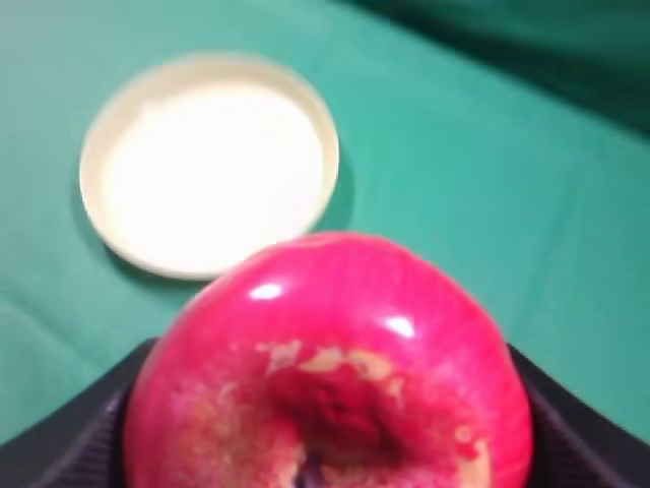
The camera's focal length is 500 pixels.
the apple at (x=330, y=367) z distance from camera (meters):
0.07
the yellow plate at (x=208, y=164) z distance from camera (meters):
0.39
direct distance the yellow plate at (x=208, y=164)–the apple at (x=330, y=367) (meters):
0.33
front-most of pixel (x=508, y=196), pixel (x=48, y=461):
pixel (x=48, y=461)
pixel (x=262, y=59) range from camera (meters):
0.44
